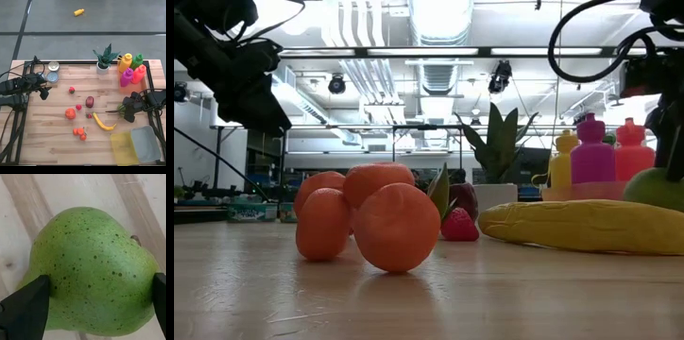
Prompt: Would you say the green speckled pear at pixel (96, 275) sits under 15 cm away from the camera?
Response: yes

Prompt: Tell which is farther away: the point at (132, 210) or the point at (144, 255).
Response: the point at (132, 210)

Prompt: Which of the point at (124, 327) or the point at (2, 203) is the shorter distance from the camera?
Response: the point at (124, 327)

